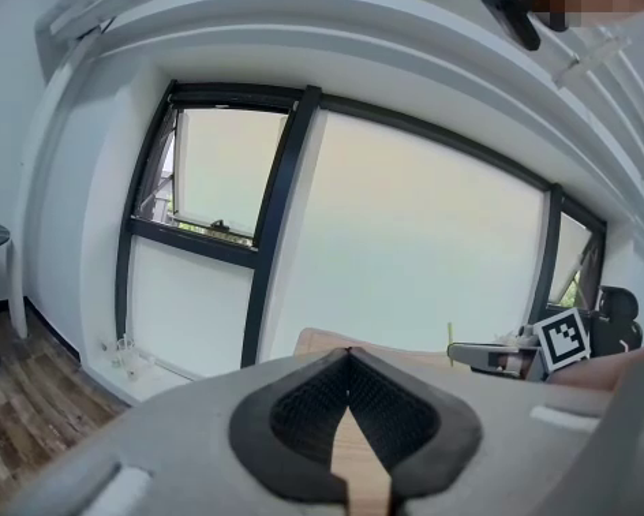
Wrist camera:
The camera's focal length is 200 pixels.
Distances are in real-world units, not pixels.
The estimated distance from point (491, 148) to point (472, 254) is 64.2 cm.
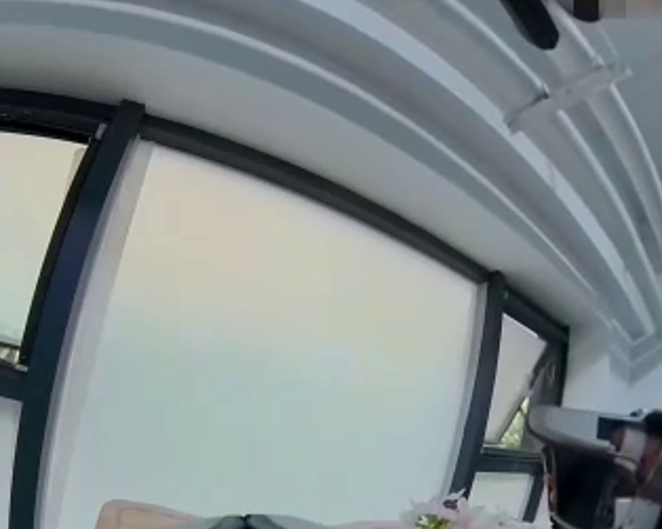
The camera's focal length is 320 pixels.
The estimated distance from point (496, 173) to point (197, 346) is 129.4 cm.
